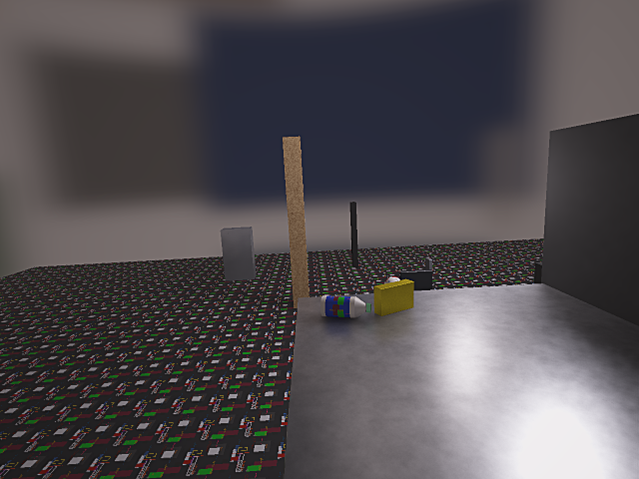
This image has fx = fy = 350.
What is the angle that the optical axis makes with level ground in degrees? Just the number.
10
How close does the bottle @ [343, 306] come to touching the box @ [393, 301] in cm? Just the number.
2.3
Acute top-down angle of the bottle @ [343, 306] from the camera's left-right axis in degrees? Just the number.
14
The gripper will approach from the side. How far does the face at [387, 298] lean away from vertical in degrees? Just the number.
0
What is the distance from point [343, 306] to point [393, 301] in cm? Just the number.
17.1
